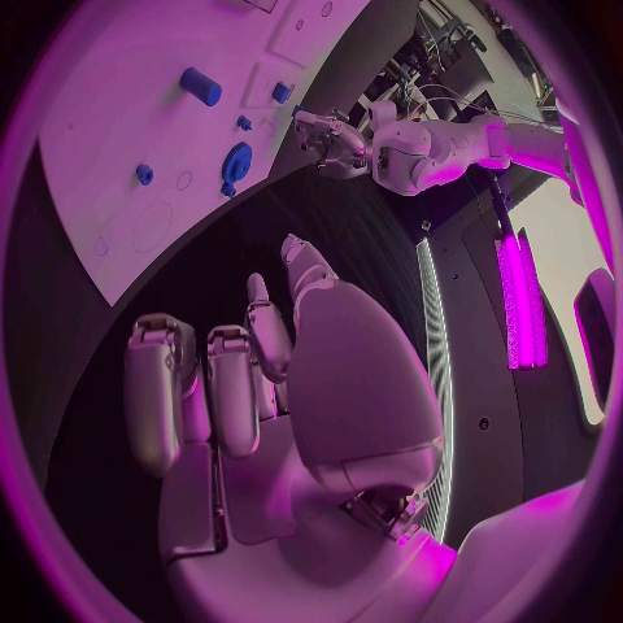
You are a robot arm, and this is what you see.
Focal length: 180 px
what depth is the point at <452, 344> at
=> 121.1 cm
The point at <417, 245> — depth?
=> 232.0 cm
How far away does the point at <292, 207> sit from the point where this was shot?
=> 82.7 cm
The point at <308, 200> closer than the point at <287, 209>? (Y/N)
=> N
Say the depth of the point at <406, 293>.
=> 146.7 cm
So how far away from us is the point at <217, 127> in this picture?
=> 16.2 cm
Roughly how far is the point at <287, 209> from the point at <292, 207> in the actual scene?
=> 4.8 cm
